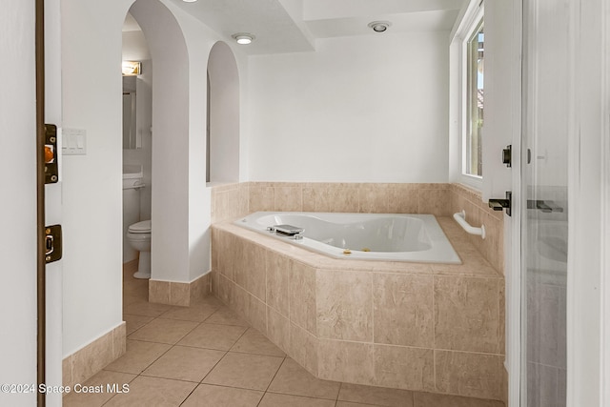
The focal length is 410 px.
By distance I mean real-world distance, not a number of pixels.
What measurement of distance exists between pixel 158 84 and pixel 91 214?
4.20 feet

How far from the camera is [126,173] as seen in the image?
4.19 metres

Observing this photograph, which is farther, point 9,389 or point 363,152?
point 363,152

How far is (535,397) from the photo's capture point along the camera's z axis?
1107 millimetres

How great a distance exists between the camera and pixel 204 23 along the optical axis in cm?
300

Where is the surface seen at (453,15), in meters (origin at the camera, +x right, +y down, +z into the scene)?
(1.15, -1.45, 3.17)

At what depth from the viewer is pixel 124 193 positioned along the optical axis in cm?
411

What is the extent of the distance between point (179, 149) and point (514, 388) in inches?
95.1

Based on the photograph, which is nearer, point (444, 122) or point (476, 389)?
point (476, 389)

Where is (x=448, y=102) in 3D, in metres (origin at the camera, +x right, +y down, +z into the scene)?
(1.24, -0.87, 3.55)

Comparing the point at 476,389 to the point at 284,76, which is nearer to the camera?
the point at 476,389

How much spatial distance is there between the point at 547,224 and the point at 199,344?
1891 mm

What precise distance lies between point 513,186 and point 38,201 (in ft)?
4.22

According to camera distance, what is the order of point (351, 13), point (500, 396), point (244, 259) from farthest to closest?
point (351, 13), point (244, 259), point (500, 396)

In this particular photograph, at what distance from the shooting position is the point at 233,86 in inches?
148

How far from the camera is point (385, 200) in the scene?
370cm

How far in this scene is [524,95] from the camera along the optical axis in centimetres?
118

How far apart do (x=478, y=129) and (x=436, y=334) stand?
1765 mm

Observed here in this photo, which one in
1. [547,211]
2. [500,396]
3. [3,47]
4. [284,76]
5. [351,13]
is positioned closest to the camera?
[3,47]

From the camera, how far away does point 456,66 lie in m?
3.43

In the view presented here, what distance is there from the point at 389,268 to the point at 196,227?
1.64 meters

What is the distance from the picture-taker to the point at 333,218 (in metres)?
3.56

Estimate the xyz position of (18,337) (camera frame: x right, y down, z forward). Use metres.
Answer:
(-0.35, 0.17, 0.50)
